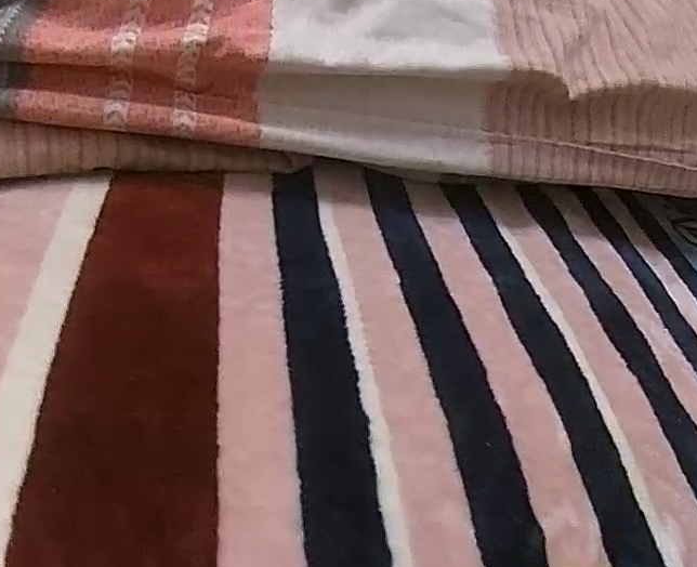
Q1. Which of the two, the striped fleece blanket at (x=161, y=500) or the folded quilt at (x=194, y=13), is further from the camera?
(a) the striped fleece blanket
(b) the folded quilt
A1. b

